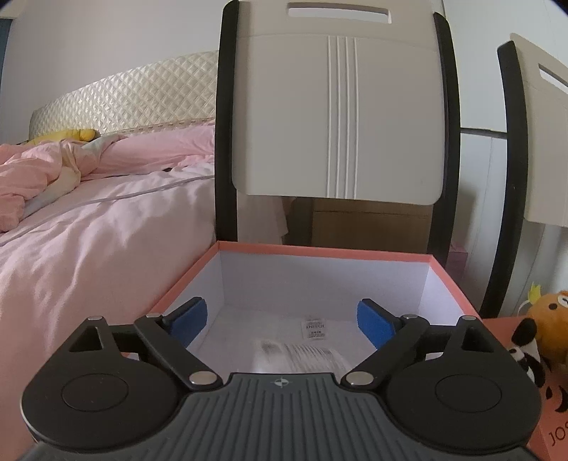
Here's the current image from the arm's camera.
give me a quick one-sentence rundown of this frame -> A black two-jaw gripper is over an open box with a pink rim and white inside, with a bed on the left, pale chair backs behind and plush toys at the right edge.
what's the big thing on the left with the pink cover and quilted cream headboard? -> It's a bed.
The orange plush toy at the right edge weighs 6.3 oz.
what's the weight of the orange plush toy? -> It weighs 6.3 oz.
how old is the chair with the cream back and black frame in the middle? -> Can't tell its age from the photo.
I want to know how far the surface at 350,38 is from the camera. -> 28 cm
